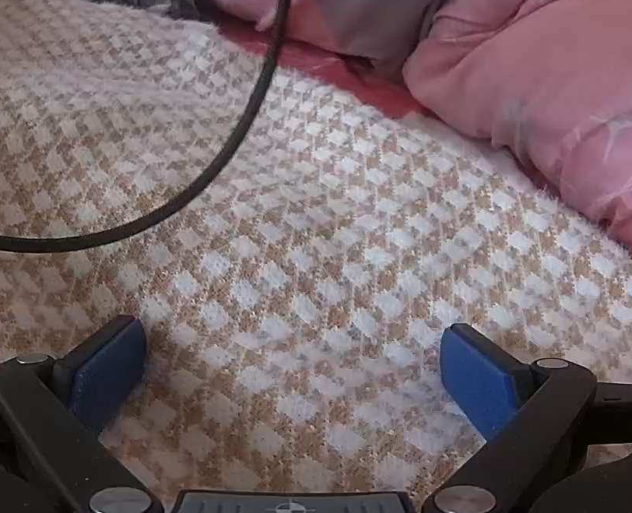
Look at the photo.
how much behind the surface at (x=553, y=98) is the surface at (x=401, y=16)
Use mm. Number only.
91
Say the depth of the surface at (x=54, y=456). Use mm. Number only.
70
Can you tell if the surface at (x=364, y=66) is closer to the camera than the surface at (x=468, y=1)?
No
